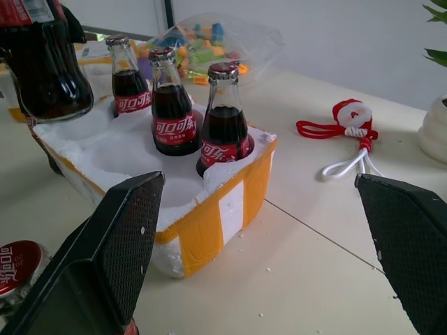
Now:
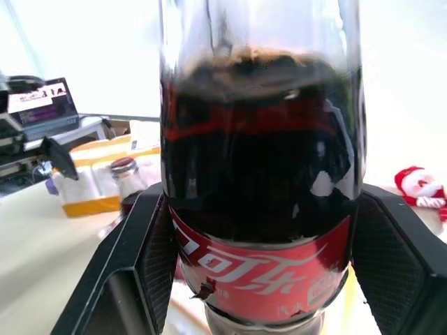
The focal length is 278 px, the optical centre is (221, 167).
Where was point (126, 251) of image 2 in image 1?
on the gripper
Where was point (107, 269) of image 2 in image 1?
on the gripper
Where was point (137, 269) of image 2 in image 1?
on the gripper
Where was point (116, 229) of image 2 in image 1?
on the gripper
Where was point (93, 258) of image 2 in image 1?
on the gripper
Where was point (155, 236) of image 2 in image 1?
on the gripper
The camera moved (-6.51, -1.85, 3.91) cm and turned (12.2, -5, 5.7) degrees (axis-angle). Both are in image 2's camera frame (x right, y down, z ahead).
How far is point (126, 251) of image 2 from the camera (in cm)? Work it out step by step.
In image 1: it moves with the camera, so can't triangulate
Depth ≈ 5.9 cm
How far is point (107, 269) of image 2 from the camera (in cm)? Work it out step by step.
In image 1: it moves with the camera, so can't triangulate
Depth ≈ 5.6 cm
